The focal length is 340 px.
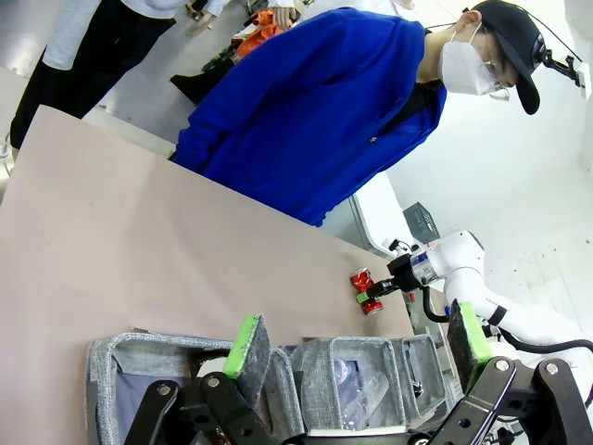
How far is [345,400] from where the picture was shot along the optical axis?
22.12 inches

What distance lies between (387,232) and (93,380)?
3.571 feet

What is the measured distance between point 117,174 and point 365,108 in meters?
0.423

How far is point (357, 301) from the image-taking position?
2.513ft

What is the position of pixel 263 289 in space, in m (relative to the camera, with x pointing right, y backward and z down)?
(-0.056, -0.565, 0.106)

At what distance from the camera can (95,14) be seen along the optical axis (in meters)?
0.587

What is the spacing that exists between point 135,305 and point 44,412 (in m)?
0.182

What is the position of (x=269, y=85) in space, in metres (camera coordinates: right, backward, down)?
(-0.045, -0.528, -0.237)

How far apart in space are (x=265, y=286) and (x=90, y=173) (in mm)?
338

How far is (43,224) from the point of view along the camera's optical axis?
12.67 inches

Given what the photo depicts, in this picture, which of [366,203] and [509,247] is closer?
[366,203]

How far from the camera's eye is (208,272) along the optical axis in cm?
49.7

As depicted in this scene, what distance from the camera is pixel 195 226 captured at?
1.685ft

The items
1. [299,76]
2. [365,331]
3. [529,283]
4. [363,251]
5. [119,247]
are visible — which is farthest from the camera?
[529,283]

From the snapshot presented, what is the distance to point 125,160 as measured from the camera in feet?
1.502

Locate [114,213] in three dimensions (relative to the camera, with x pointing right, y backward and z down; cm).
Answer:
(-24.7, -41.1, -1.9)

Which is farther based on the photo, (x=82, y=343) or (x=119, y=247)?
(x=119, y=247)

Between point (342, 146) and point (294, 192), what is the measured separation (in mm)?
139

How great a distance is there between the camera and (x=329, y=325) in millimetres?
656

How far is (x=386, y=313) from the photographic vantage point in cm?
85.2

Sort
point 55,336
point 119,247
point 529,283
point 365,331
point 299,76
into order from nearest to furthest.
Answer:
point 55,336 → point 119,247 → point 299,76 → point 365,331 → point 529,283

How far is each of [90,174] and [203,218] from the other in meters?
0.197

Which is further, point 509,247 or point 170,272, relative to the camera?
point 509,247
